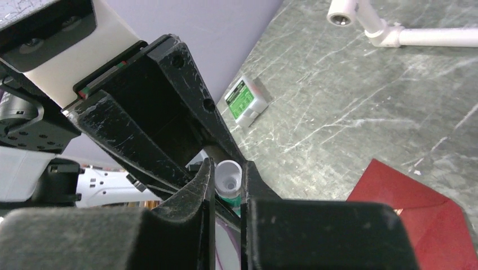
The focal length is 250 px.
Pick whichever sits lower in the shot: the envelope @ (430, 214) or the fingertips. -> In the shot, the envelope @ (430, 214) appears lower than the fingertips.
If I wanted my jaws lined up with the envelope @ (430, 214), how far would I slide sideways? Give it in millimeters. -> Close to 264 millimeters right.
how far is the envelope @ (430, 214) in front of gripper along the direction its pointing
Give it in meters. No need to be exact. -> The envelope @ (430, 214): 0.05 meters.
